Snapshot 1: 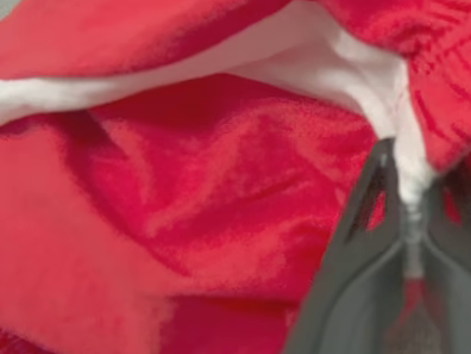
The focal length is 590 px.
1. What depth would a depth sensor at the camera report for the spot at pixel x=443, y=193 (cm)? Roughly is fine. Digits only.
9
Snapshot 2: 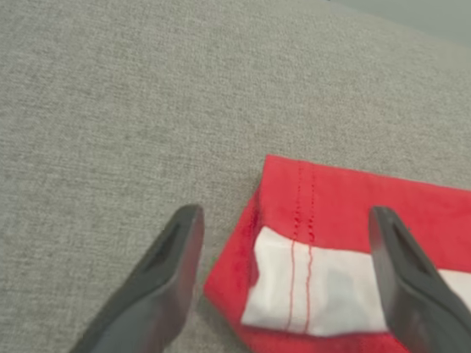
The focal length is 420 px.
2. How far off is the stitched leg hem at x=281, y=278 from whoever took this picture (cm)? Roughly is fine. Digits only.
11
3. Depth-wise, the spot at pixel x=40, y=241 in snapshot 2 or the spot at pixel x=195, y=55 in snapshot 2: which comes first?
spot at pixel x=40, y=241 in snapshot 2
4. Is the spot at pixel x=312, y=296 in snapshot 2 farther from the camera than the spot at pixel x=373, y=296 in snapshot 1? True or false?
true
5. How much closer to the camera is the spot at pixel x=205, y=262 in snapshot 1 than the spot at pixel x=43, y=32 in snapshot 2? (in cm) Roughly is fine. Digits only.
6
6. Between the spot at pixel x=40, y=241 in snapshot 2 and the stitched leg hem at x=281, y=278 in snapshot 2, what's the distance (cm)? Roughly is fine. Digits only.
7
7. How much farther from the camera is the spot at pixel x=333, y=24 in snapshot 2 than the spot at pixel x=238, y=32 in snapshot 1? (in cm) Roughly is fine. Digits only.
16
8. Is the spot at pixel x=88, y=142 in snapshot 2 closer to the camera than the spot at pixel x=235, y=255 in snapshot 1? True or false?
false
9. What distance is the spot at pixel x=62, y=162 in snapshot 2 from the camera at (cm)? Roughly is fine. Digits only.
14
